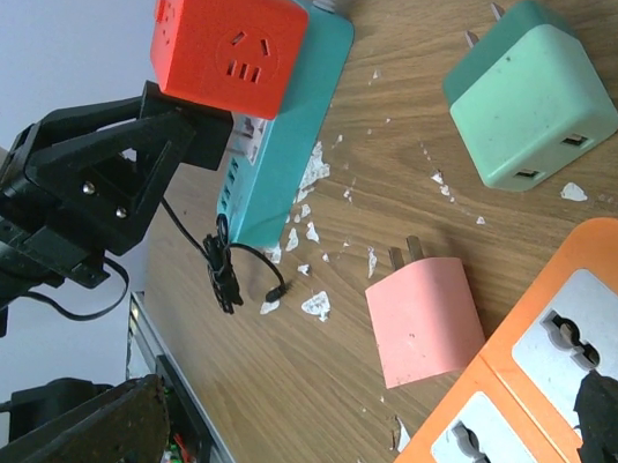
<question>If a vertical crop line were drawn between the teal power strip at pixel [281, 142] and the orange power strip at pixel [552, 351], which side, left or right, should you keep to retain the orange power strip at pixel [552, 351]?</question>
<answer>right</answer>
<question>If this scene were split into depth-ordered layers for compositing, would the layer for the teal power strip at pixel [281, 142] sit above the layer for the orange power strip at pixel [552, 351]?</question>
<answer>no</answer>
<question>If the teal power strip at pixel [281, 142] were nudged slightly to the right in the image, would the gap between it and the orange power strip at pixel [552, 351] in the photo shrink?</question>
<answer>yes</answer>
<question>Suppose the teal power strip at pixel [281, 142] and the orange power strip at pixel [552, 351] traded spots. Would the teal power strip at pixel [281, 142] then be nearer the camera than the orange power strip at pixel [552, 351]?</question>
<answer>yes</answer>
